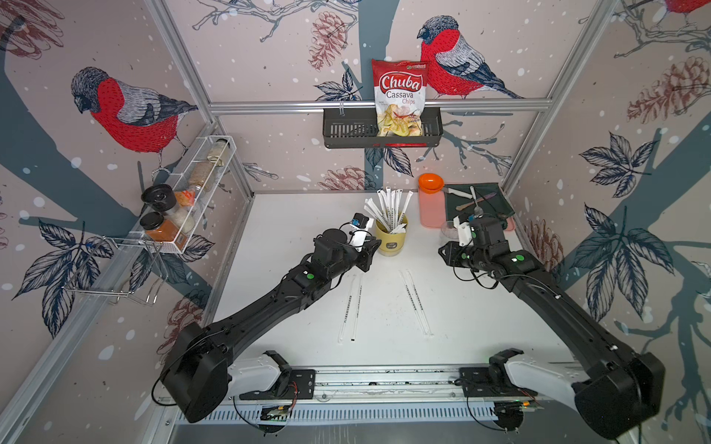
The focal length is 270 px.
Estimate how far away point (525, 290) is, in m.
0.515
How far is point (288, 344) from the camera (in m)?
0.846
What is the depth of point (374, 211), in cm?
91.3
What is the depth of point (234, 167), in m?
1.130
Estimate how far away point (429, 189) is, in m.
1.175
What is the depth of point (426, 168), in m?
1.214
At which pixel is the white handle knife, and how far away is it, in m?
(450, 190), 1.217 m
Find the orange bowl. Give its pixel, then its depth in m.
(428, 183), 1.214 m
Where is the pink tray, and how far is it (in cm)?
(432, 207), 116.4 cm
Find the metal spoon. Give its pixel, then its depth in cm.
(478, 212), 114.6 cm
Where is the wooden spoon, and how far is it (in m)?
(459, 208), 1.152 m
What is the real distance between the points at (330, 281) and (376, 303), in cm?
35.5
